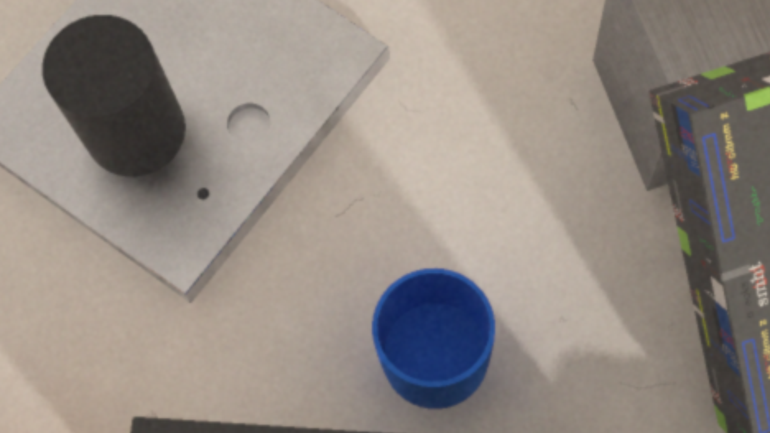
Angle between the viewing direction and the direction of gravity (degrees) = 21
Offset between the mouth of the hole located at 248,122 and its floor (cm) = 0.4
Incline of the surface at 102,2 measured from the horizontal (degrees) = 0
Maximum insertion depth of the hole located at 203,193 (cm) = 0.8
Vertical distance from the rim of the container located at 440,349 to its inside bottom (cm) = 2.9
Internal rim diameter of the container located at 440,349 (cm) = 3.5
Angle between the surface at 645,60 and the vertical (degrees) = 0
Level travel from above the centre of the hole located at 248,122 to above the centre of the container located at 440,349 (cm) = 10.4
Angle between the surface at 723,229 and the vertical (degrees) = 51
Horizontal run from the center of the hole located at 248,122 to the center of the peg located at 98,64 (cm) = 3.9
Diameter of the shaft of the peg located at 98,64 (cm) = 3.5
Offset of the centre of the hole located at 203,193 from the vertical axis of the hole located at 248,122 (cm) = 3.0
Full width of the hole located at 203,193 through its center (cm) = 0.4
